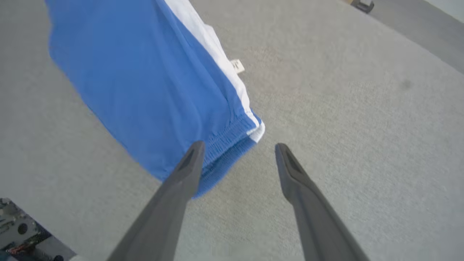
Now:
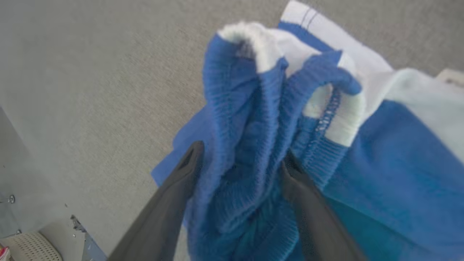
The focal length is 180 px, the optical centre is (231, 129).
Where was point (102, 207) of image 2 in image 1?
[59, 160]
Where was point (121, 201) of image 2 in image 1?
[82, 148]
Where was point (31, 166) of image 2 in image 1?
out of view
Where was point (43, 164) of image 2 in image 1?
out of view
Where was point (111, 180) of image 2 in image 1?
[72, 132]
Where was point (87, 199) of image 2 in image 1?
[41, 157]
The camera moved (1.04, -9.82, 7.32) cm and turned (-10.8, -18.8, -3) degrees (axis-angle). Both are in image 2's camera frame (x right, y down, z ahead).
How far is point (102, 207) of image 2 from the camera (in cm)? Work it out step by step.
Match in image 1: (59, 160)
Lens distortion: too large to triangulate
Estimated depth ≈ 18.3 cm
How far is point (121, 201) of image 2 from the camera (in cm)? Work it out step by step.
Match in image 1: (82, 148)
Lens distortion: small
Corrected for the turn = (82, 148) rotated by (10.8, 18.8, 3) degrees = (163, 108)
Shift in y = 108 - 201 = -93 px
Pixels from centre = 108 - 129 = -21 px
Depth = (focal length * move down - pixels from centre * move ahead) / shift = (180 * (-9.82) - (-21) * 7.32) / (-93) = (-1767.6 - (-153.72)) / (-93) = -1613.88 / (-93) = 17.4 cm
